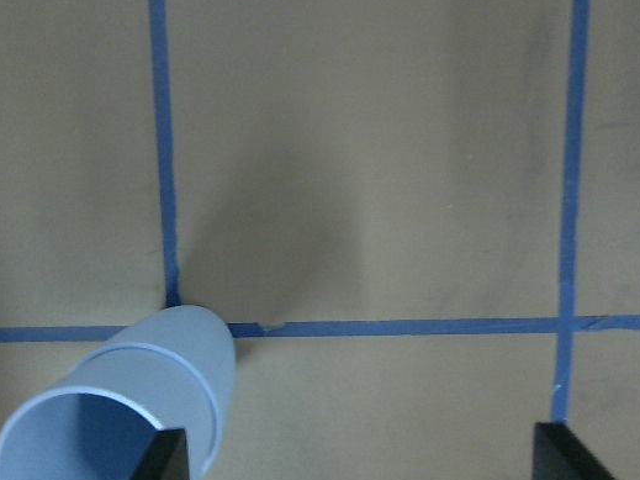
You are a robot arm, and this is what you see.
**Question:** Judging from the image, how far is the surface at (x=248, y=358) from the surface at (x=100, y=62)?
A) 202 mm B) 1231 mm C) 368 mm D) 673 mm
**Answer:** A) 202 mm

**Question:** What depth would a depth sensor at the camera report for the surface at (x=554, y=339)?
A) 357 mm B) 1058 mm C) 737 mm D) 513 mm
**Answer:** A) 357 mm

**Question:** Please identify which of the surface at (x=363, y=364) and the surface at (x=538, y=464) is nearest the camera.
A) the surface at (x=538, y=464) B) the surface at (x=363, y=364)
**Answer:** A) the surface at (x=538, y=464)

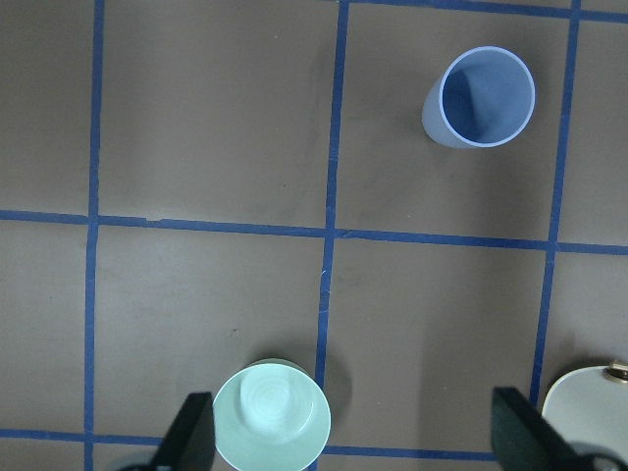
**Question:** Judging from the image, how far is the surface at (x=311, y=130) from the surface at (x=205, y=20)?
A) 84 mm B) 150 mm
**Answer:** B) 150 mm

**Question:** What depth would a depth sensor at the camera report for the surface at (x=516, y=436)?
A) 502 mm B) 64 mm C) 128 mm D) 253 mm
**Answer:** C) 128 mm

